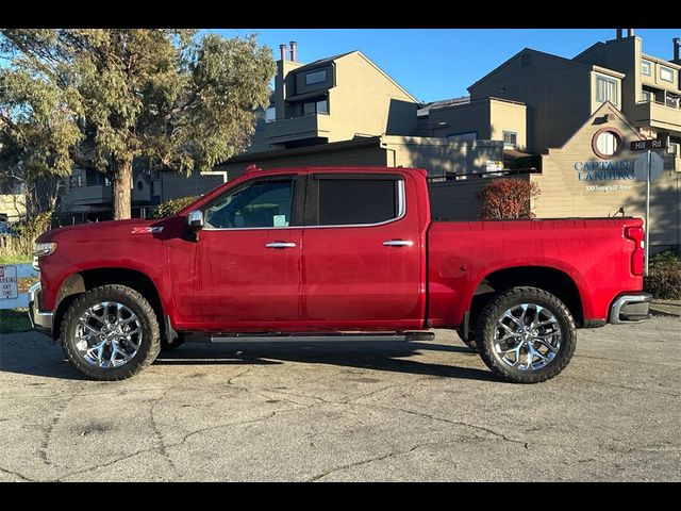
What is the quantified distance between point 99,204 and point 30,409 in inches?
1577

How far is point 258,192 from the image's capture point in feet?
21.0

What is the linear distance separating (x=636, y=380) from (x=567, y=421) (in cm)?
165

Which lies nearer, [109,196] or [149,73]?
[149,73]

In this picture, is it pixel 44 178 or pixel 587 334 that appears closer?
pixel 587 334

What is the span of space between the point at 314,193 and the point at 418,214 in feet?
3.41

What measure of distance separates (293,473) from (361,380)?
2380mm

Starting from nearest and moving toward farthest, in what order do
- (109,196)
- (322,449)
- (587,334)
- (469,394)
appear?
(322,449) → (469,394) → (587,334) → (109,196)

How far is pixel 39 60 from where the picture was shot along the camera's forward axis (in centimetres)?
1481

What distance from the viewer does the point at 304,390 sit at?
5.98 m

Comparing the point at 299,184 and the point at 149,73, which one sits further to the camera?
the point at 149,73

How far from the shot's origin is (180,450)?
4422 millimetres

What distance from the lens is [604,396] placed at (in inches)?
224

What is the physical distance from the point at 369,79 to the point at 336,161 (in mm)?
18343

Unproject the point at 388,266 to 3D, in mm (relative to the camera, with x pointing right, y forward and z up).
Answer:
(459, 6145, -106)

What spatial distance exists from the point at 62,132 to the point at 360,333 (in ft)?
35.5

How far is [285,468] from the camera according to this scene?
4.09m

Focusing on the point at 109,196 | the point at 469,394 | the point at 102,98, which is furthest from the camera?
the point at 109,196

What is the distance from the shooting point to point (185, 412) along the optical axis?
17.4ft

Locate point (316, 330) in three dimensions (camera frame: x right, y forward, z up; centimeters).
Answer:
(-23, 632, -73)

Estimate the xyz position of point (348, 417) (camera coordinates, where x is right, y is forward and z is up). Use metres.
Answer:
(0.06, 5.13, -1.28)

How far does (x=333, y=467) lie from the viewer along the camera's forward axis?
4.09m

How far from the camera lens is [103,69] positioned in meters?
15.2
